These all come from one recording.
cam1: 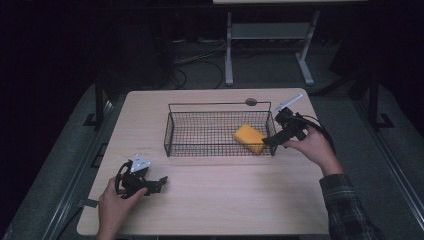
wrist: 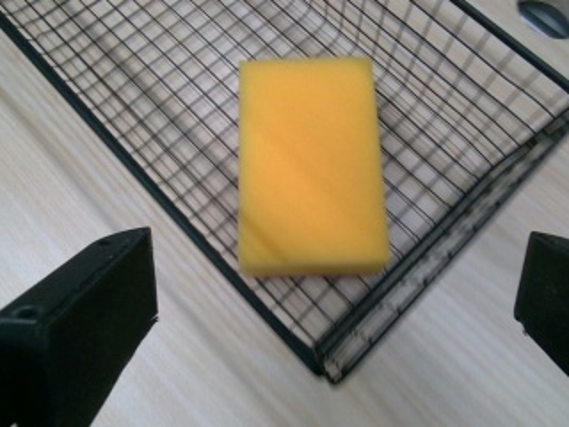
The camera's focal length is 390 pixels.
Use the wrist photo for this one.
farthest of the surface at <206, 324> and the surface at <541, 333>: the surface at <206, 324>
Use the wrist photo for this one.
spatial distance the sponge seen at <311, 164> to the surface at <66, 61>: 7 inches
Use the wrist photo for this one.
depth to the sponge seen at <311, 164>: 7 inches
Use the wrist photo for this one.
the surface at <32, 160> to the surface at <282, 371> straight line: 7 inches
